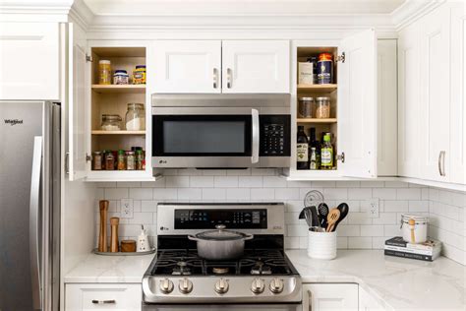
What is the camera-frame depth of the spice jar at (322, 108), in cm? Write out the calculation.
Edge pixels: (322, 96), (322, 118)
True size across the view: about 12.9 cm
Apparent size = 118 - 96 = 22 px
Focal length: about 450 px
Distance = focal length * true size / apparent size = 450 * 12.9 / 22 = 263.9 cm
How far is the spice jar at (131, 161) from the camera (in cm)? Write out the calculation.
Edge pixels: (130, 150), (131, 170)
True size across the view: about 11.3 cm
Apparent size = sqrt((131 - 130)^2 + (170 - 150)^2) = 20 px
Distance = focal length * true size / apparent size = 450 * 11.3 / 20 = 254.2 cm
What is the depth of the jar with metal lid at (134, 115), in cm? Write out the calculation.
Edge pixels: (134, 103), (134, 130)
True size across the view: about 16.2 cm
Apparent size = 130 - 103 = 27 px
Distance = focal length * true size / apparent size = 450 * 16.2 / 27 = 270.0 cm
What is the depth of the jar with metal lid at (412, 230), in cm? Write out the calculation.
Edge pixels: (414, 214), (414, 243)
True size across the view: about 16.4 cm
Apparent size = 243 - 214 = 29 px
Distance = focal length * true size / apparent size = 450 * 16.4 / 29 = 254.5 cm
